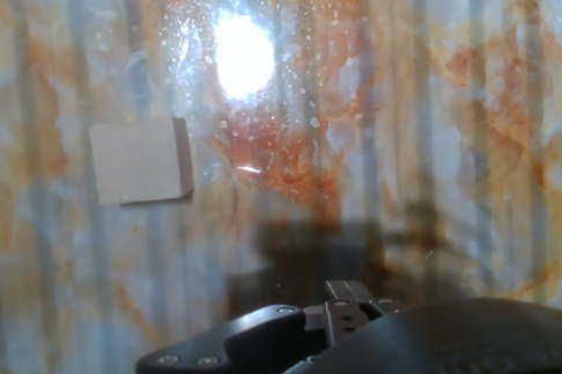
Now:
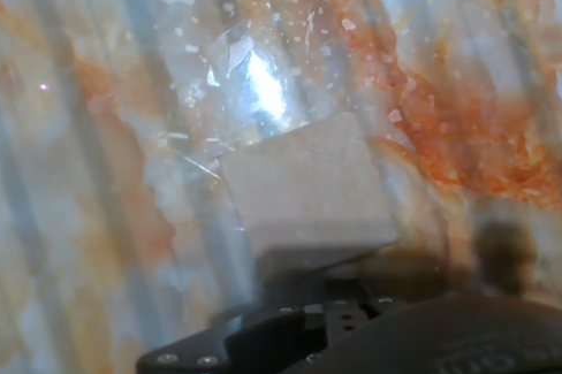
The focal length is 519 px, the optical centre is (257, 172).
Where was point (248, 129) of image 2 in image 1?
[129, 109]
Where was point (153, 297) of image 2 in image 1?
[46, 198]
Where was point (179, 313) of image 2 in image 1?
[60, 212]
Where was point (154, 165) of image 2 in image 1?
[65, 116]
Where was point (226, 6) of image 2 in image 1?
[133, 27]
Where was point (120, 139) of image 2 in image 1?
[46, 95]
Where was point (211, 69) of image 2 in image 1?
[114, 65]
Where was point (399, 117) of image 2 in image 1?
[225, 126]
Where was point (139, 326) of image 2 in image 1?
[33, 214]
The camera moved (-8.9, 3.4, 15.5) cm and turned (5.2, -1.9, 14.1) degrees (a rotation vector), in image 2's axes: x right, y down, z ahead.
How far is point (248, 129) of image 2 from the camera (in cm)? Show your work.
Match in image 1: (129, 109)
Lens distortion: small
Without the rotation = (129, 109) rotated by (-5.2, 1.9, -14.1) degrees = (142, 187)
Disparity in x = 142 - 248 = -106 px
Pixels from centre = 142 - 257 = -115 px
Depth = (focal length · move right - pixels from centre · move ahead) / disparity = (519 · (-8.9) - (-115) · 15.5) / (-106) = (-4619.1 - (-1782.5)) / (-106) = -2836.6 / (-106) = 26.8 cm
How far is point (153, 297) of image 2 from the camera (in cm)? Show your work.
Match in image 1: (46, 198)
Lens distortion: small
Without the rotation = (46, 198) rotated by (-5.2, 1.9, -14.1) degrees = (81, 293)
Disparity in x = 81 - 153 = -72 px
Pixels from centre = 81 - 257 = -176 px
Depth = (focal length · move right - pixels from centre · move ahead) / disparity = (519 · (-8.9) - (-176) · 15.5) / (-72) = (-4619.1 - (-2728)) / (-72) = -1891.1 / (-72) = 26.3 cm
